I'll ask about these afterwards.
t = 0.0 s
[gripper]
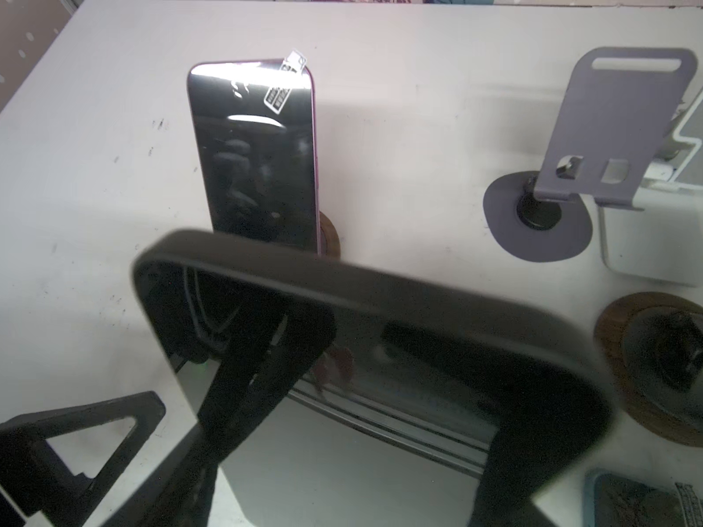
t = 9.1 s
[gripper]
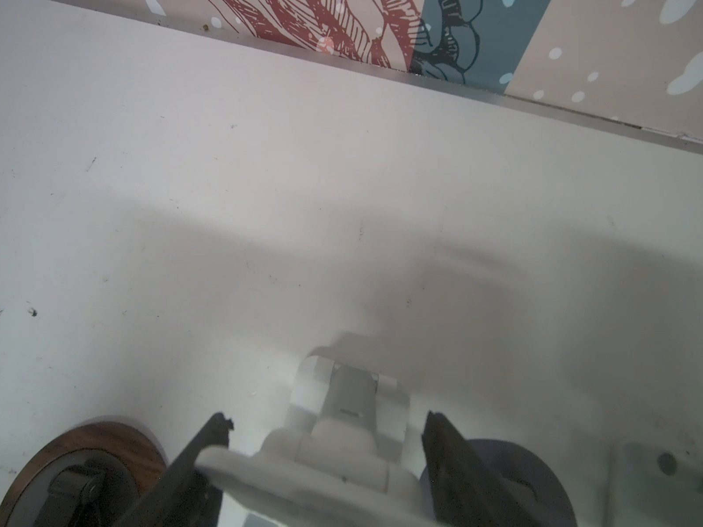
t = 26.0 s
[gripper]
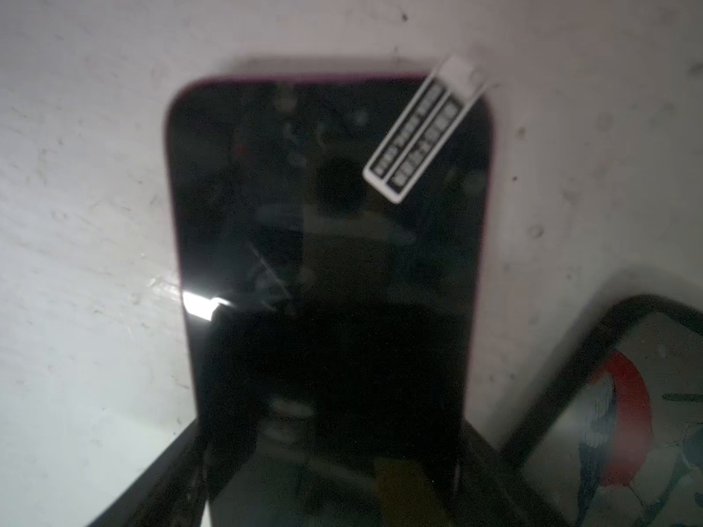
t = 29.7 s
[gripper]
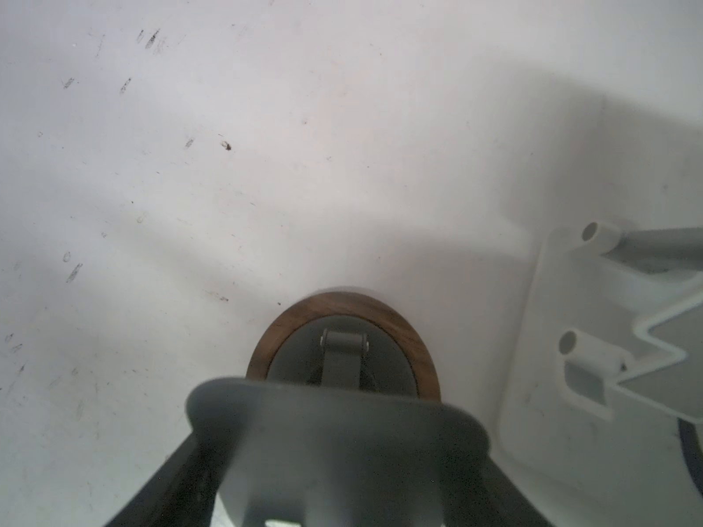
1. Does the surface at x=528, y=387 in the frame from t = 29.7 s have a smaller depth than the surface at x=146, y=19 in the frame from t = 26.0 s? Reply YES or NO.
NO
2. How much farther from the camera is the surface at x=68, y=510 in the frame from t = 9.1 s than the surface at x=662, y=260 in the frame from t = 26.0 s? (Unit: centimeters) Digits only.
4.5
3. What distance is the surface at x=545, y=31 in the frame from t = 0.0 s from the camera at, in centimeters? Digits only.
34.8
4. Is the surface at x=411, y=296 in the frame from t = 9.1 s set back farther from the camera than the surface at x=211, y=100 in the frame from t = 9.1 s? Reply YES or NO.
NO
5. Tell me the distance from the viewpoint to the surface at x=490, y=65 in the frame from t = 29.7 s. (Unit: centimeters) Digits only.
19.4
